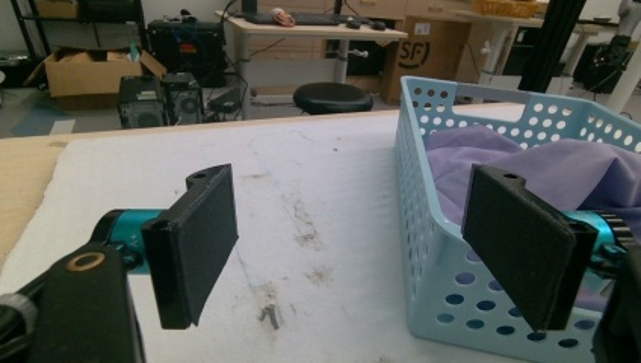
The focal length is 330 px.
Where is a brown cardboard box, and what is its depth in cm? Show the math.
Location: (424, 56)
Opposite edges: (387, 54), (456, 69)
Size in the image = sqrt((456 - 387)^2 + (69 - 54)^2) = 71 px
Physical size ≈ 56.9 cm
Distance = focal length * physical size / size in the image = 330 * 56.9 / 71 = 264.5 cm
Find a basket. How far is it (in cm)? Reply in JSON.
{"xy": [463, 313], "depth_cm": 16.4}
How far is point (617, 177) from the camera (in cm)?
20.4
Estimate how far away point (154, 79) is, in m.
1.548
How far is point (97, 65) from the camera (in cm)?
198.3
